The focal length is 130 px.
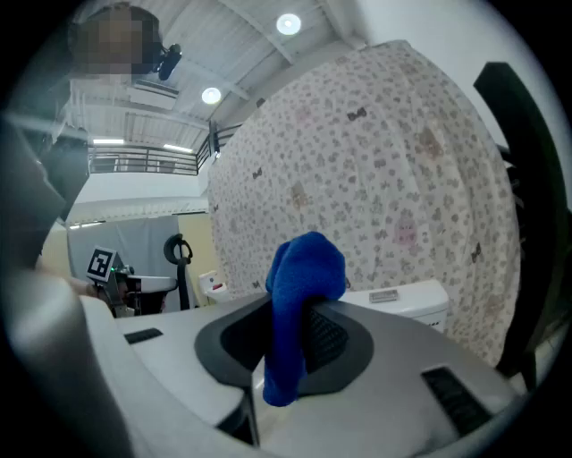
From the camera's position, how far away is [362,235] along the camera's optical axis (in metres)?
0.510

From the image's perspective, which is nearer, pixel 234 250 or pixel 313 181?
pixel 313 181

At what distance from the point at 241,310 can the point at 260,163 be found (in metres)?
0.801

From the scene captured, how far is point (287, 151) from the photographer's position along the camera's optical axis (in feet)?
2.067

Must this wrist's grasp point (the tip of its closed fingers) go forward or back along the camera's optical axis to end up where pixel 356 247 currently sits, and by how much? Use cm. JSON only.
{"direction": "forward", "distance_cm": 42.3}

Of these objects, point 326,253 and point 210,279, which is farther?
point 210,279

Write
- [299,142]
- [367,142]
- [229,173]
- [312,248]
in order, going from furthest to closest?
[229,173], [299,142], [367,142], [312,248]

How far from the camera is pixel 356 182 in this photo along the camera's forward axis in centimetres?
49.4

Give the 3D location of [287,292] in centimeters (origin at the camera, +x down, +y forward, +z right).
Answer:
(4.5, 9.0, 0.0)

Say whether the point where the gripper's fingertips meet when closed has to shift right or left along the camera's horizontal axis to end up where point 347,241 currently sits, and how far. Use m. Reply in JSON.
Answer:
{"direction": "right", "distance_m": 0.263}

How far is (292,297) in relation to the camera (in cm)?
8.9

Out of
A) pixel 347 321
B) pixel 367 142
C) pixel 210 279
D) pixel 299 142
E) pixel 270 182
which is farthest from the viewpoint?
pixel 210 279

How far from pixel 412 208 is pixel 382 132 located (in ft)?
1.041

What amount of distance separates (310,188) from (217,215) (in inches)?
34.14

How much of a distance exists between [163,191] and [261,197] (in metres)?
3.281

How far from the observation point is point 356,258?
0.535m

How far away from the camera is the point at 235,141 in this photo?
843 mm

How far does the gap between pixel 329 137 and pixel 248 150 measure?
0.512 m

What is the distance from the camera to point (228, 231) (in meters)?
1.028

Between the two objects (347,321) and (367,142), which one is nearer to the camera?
(347,321)

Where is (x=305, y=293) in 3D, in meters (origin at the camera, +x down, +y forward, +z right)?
(0.047, 0.090, 0.013)

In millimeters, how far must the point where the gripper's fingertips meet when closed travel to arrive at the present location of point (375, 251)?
532

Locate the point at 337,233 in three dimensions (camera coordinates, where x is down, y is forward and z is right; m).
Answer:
(0.026, 0.564, 0.217)

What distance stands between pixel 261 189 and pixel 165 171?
3.557 meters

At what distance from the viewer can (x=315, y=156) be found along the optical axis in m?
0.563

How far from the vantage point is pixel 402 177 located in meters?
0.399

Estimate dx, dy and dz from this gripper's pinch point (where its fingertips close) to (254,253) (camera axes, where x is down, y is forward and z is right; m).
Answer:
(0.120, 0.781, -0.215)
